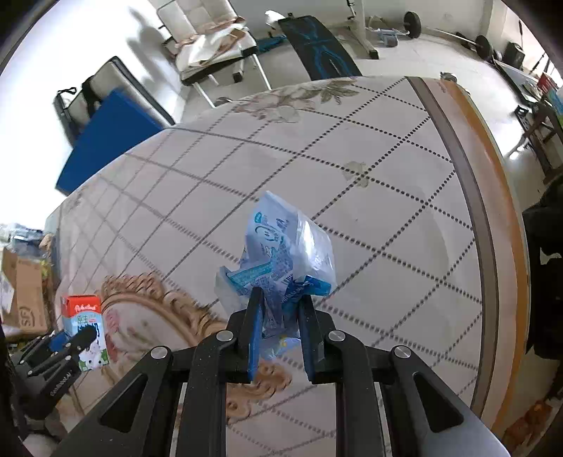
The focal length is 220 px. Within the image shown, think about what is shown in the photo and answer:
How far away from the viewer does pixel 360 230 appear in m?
0.165

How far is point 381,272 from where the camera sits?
0.155 meters

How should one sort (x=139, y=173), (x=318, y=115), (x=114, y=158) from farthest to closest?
(x=114, y=158) > (x=139, y=173) > (x=318, y=115)

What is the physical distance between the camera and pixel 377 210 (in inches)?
6.47

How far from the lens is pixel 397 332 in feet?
0.467

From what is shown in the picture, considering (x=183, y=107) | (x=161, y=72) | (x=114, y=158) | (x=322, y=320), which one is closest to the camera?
(x=322, y=320)

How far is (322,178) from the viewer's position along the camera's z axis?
182 mm

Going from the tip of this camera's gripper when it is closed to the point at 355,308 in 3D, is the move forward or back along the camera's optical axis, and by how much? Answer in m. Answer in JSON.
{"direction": "forward", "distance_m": 0.026}

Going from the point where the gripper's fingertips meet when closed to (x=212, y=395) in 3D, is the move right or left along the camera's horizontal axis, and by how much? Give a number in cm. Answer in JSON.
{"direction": "left", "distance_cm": 1.9}

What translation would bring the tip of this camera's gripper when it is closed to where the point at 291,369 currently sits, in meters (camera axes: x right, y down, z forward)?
(0.009, 0.074, 0.030)

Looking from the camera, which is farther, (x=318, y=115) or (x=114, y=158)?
(x=114, y=158)

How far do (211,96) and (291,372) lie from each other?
1698 millimetres

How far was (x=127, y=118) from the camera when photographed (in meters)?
0.535

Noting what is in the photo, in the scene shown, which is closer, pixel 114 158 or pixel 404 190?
pixel 404 190

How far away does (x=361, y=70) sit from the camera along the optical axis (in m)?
1.005

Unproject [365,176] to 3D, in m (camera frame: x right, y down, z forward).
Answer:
(0.075, -0.054, 0.172)

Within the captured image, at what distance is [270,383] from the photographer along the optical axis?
6.32 inches

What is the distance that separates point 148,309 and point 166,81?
1.629 metres

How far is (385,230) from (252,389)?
18.2 cm

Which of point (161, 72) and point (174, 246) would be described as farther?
point (161, 72)

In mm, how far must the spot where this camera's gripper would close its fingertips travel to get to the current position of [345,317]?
63

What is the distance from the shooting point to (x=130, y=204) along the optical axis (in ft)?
0.824

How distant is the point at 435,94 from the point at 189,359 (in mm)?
316

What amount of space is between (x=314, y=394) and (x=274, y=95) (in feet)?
1.023

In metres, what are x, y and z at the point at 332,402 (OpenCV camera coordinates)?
(0.046, 0.140, 0.143)

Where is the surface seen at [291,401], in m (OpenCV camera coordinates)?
(0.011, 0.145, 0.152)

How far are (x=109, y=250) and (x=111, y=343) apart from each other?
0.465 feet
